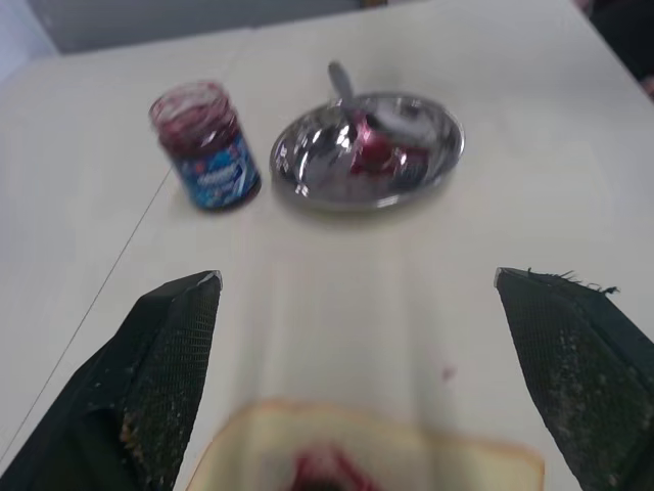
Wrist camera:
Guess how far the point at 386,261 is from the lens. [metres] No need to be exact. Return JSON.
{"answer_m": 0.25}

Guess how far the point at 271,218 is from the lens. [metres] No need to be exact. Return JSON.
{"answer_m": 0.29}

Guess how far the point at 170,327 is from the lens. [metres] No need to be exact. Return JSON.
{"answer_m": 0.07}

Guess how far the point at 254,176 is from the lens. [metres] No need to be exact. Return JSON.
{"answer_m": 0.30}

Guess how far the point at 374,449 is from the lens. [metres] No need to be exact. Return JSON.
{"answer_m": 0.17}

